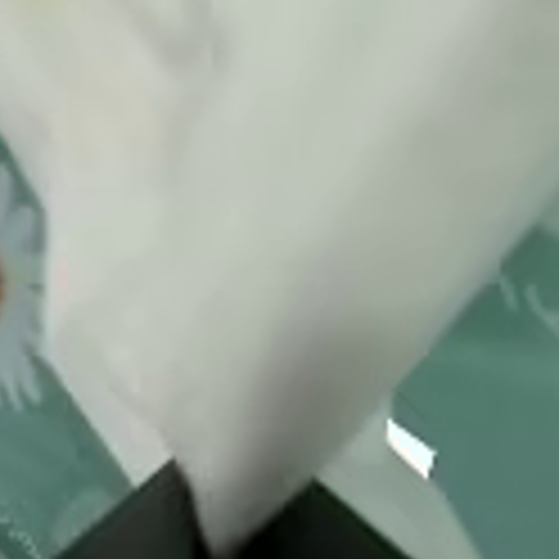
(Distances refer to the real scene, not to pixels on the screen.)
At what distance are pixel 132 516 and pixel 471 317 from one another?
0.151 m

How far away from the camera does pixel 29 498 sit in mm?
489

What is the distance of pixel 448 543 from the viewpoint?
309mm

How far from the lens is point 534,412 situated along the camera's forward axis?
0.279m

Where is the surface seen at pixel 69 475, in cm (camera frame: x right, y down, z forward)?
(-9.3, 8.8, 45.7)

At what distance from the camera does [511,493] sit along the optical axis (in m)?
0.291

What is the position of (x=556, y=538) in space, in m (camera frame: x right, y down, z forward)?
(0.074, 0.070, 0.284)

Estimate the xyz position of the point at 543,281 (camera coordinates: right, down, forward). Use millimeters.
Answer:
(67, 1, 267)

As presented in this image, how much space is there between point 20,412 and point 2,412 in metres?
0.018

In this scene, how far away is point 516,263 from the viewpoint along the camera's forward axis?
0.271m

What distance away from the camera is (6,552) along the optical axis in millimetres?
520

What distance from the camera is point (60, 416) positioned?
0.451m

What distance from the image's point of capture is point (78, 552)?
142mm

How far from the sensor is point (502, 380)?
0.284 metres
